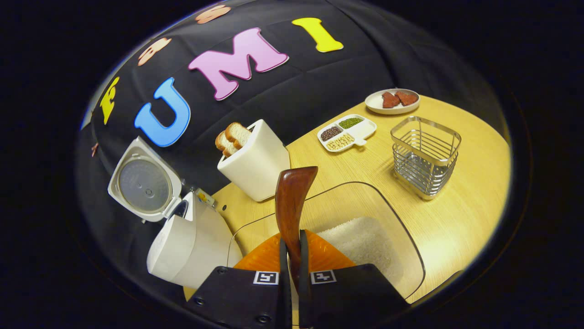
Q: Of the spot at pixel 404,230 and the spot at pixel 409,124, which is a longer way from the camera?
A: The spot at pixel 409,124
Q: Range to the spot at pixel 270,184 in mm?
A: 352 millimetres
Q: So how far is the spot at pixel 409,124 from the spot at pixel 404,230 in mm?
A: 299 millimetres
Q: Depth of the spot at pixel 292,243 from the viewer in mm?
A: 106 millimetres
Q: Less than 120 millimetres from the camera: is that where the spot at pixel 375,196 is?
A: Nope
